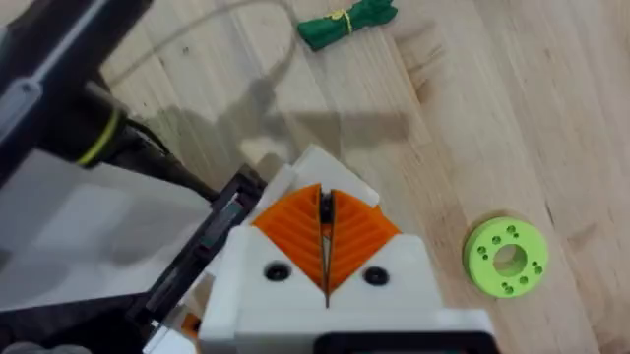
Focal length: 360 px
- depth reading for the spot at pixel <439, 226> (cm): 40.5
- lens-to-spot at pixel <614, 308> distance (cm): 42.9
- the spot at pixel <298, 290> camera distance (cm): 11.1
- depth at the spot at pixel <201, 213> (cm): 19.0
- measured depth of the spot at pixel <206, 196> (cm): 20.5
